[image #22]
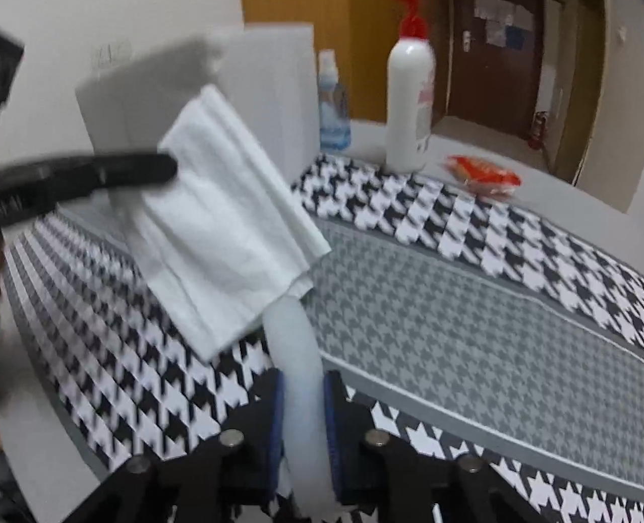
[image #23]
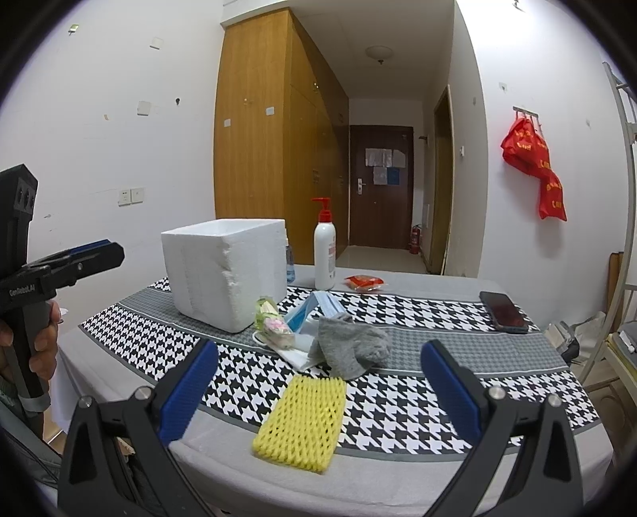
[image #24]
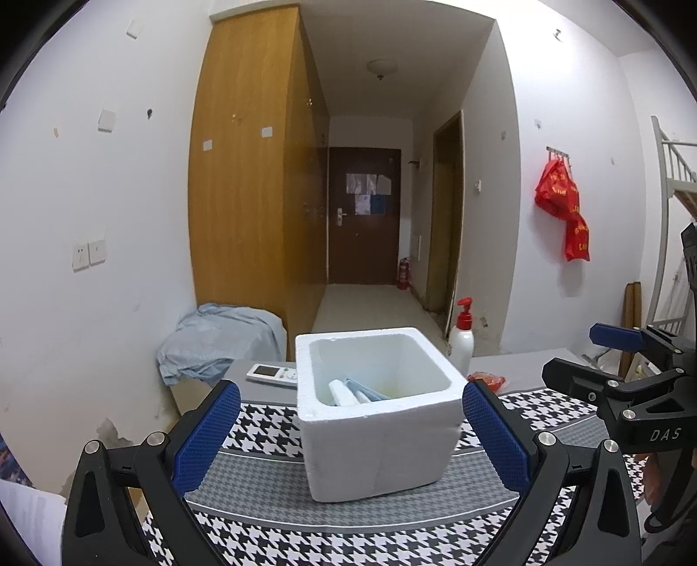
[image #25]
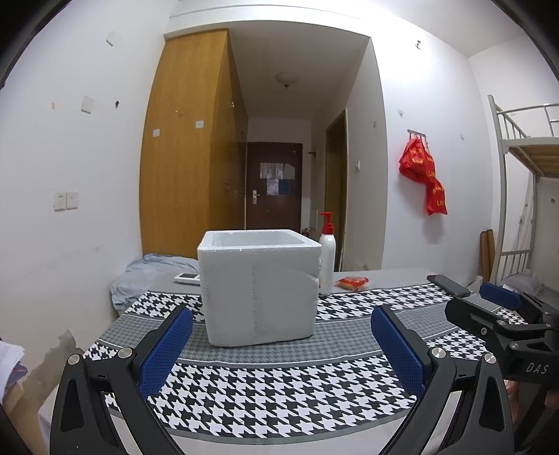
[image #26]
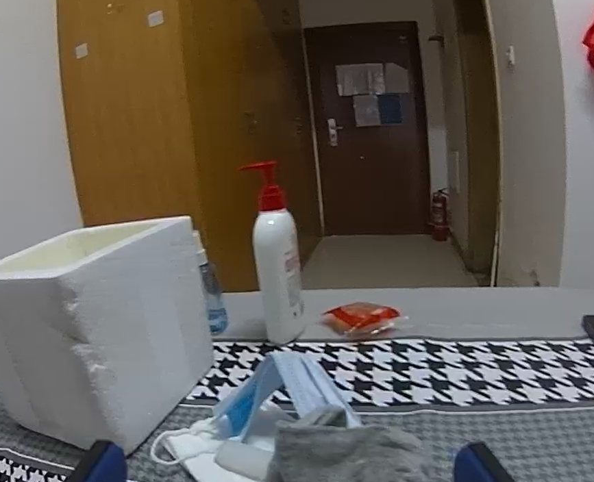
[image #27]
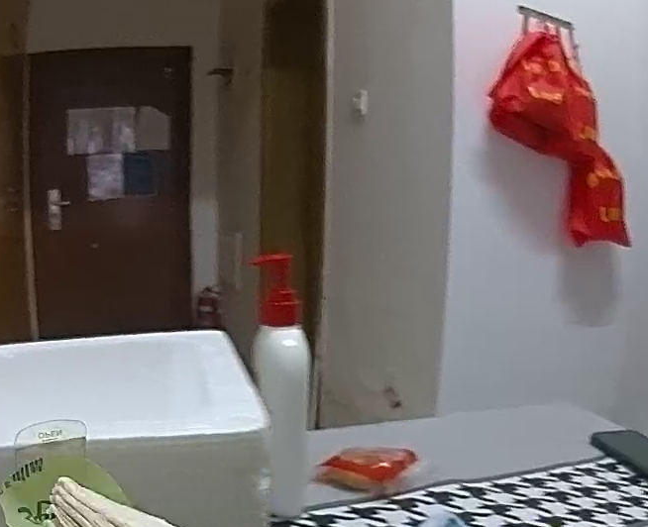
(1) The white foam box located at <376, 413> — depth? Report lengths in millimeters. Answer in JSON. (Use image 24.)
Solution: {"result_mm": 221}
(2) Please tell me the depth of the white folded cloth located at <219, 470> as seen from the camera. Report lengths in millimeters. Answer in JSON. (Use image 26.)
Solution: {"result_mm": 261}
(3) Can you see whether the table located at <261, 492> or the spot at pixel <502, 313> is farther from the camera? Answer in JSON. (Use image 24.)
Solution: {"result": "spot at pixel <502, 313>"}
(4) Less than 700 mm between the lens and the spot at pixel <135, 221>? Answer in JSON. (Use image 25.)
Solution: {"result": false}
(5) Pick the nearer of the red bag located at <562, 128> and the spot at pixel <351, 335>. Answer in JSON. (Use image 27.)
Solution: {"result": "red bag located at <562, 128>"}
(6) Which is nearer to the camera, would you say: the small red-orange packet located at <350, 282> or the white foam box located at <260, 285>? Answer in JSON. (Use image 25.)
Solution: {"result": "white foam box"}
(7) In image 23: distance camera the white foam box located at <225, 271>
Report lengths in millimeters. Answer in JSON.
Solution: {"result_mm": 333}
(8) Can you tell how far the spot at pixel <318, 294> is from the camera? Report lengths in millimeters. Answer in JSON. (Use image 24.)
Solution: {"result_mm": 2887}
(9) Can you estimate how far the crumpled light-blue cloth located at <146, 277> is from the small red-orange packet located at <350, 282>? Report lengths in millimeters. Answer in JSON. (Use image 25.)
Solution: {"result_mm": 1197}
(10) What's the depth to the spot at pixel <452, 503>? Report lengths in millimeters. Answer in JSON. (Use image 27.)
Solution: {"result_mm": 468}
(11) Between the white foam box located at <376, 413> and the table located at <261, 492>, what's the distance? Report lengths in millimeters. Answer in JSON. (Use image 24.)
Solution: {"result_mm": 212}
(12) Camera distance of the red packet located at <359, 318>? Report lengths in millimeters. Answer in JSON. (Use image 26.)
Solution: {"result_mm": 455}
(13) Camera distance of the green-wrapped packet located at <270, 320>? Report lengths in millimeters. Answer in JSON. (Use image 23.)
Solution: {"result_mm": 325}
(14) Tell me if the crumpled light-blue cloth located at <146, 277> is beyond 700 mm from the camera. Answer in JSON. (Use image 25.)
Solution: {"result": true}
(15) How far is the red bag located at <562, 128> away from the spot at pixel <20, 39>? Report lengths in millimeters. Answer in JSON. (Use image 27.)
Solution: {"result_mm": 3007}
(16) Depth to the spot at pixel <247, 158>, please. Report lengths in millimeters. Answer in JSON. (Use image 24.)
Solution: {"result_mm": 1193}
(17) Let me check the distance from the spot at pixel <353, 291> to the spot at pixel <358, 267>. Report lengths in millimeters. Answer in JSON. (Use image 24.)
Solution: {"result_mm": 448}
